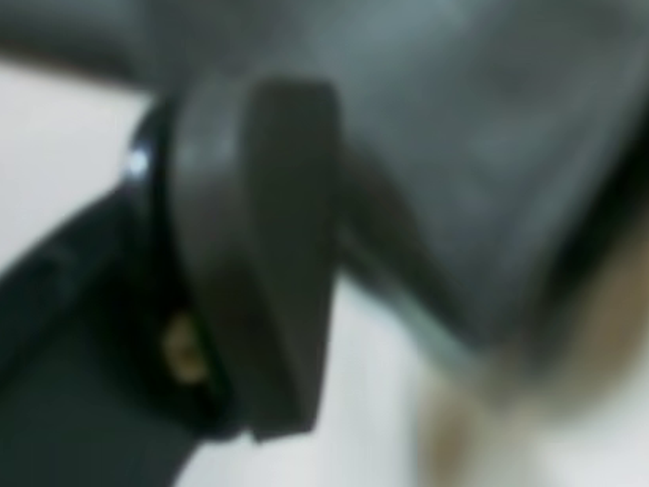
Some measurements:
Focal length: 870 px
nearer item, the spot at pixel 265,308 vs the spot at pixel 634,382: The spot at pixel 265,308.
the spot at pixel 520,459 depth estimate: 13.7cm.
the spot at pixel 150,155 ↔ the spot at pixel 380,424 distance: 7.7cm.
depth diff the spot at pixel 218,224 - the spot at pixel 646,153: -4.3cm.
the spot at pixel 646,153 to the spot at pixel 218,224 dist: 7.4cm.
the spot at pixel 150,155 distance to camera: 8.4cm.
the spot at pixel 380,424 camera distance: 14.7cm.
